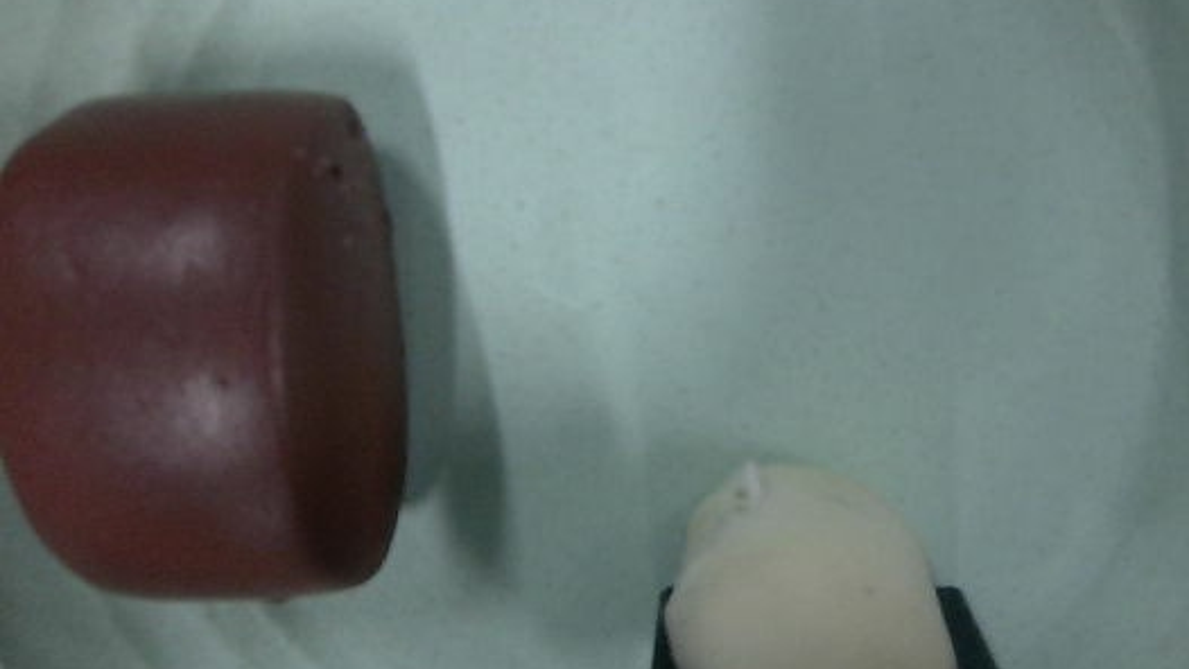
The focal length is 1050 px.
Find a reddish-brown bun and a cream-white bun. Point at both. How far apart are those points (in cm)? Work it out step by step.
Reddish-brown bun: at (206, 346), depth: about 10.8 cm
Cream-white bun: at (803, 627), depth: about 11.9 cm
Gap in the image plane: about 7.1 cm
Depth gap = 11.9 - 10.8 = 1.1 cm
Distance = sqrt(gap in the image plane^2 + depth gap^2) = sqrt(7.1^2 + 1.1^2) = 7.2 cm
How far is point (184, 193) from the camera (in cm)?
11.0
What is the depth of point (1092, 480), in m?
0.151
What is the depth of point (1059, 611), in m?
0.154
